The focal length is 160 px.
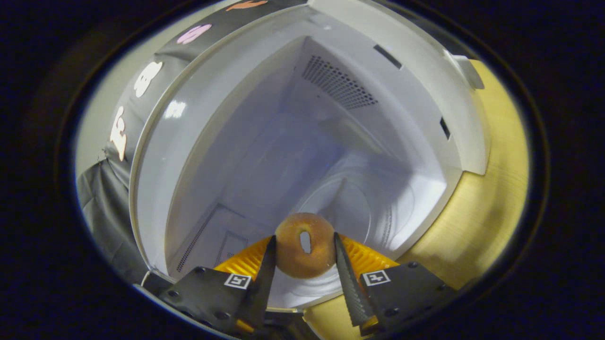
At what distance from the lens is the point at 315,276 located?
0.098 metres

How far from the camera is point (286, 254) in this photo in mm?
115

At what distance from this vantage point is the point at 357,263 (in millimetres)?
84

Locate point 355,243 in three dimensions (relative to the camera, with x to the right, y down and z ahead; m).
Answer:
(0.045, 0.068, 0.110)

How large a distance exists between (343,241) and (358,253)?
2.4cm

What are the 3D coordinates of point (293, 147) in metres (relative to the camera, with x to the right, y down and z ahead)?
(-0.022, -0.066, 0.324)

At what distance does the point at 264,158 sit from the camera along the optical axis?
12.67 inches

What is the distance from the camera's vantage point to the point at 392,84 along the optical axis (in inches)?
2.80

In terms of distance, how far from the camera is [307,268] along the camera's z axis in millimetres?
103

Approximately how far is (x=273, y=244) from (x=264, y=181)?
0.723 feet

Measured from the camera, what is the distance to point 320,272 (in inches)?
3.94

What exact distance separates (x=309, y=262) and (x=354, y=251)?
0.039 meters

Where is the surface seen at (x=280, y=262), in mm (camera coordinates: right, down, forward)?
(-21, 90, 113)

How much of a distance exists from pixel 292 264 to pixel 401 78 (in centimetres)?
17.9

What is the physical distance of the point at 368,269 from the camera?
7.3 cm

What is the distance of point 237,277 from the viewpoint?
0.195 ft
